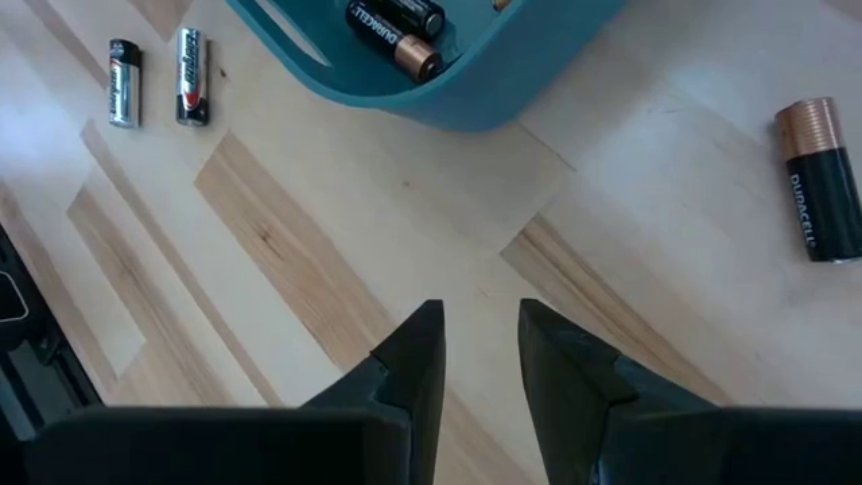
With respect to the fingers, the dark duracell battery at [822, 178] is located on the right.
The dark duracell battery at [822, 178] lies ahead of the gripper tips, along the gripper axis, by 0.031 meters.
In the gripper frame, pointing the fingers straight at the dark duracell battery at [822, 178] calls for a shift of 0.104 meters right and 0.030 meters up.
